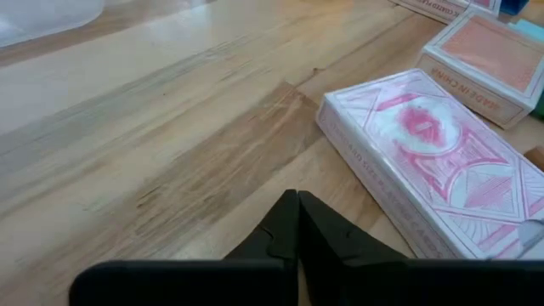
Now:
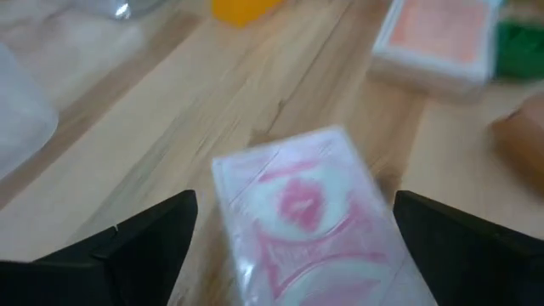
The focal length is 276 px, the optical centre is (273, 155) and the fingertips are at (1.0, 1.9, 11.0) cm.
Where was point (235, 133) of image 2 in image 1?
[264, 77]
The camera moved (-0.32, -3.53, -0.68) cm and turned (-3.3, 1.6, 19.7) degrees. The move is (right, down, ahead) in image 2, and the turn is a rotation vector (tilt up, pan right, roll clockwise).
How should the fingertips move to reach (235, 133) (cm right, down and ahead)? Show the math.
Match in image 1: (264, 77)
Lens distortion: small
With the camera's turn undone = (264, 77) rotated by (3.3, -1.6, -19.7) degrees = (227, 69)
Parallax in y = 69 - 133 = -64 px
Pixels from centre = 69 - 155 = -86 px
Depth = (focal length · move down - pixels from centre · move ahead) / parallax = (276 · (-3.53) - (-86) · (-0.68)) / (-64) = (-974.28 - 58.48) / (-64) = -1032.76 / (-64) = 16.1 cm
Right of the camera = (x - centre x) · depth / focal length = (235 - 273) · 16.1 / 276 = -2.2 cm
Down from the camera = (y - centre y) · depth / focal length = (133 - 155) · 16.1 / 276 = -1.3 cm
From the fingertips = (right, down, depth) - fingertips = (-2.2, -1.3, 16.1) - (1.0, 1.9, 11.0) = (-3.2, -3.2, 5.1) cm
If I closed now, would that point be between the fingertips? no
